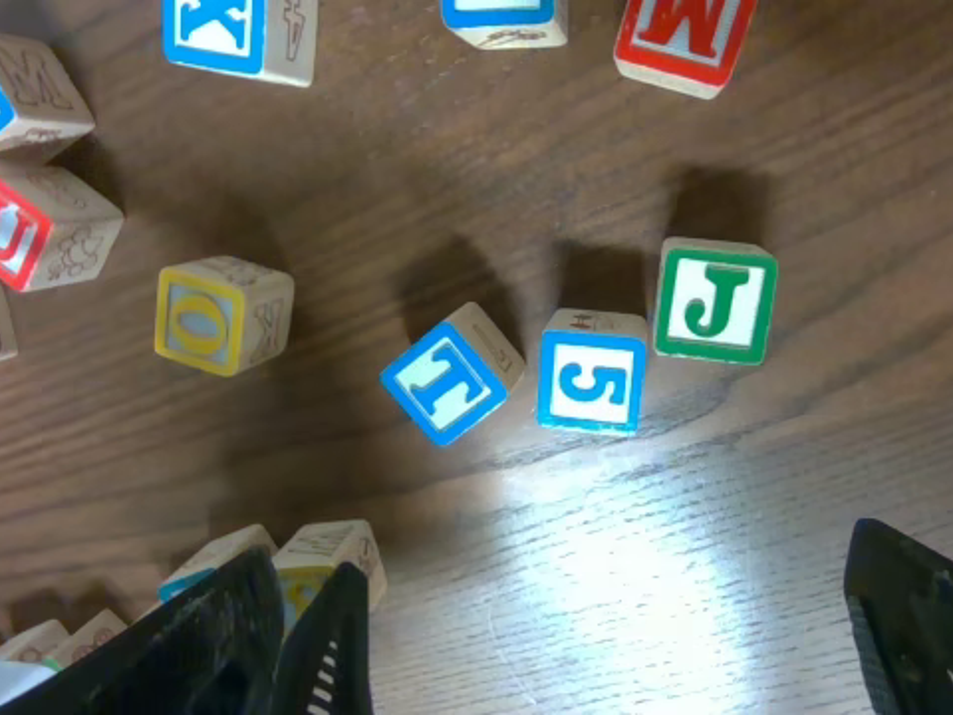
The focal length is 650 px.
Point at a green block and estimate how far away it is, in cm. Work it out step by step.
Location: (719, 277)
Opposite edges: (709, 360), (723, 242)
Apparent size = sqrt((723 - 709)^2 + (360 - 242)^2) = 119 px
Physical size: about 3.3 cm
Distance = focal length * physical size / apparent size = 650 * 3.3 / 119 = 18.0 cm
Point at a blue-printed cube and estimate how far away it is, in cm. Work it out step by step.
Location: (451, 380)
Opposite edges: (410, 414), (503, 336)
Apparent size = sqrt((503 - 410)^2 + (414 - 336)^2) = 121 px
Physical size: about 3.8 cm
Distance = focal length * physical size / apparent size = 650 * 3.8 / 121 = 20.4 cm
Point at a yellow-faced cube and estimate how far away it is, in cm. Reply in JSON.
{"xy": [225, 298], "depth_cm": 19.9}
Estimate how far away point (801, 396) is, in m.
0.209
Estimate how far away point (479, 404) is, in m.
0.194
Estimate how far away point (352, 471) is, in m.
0.243
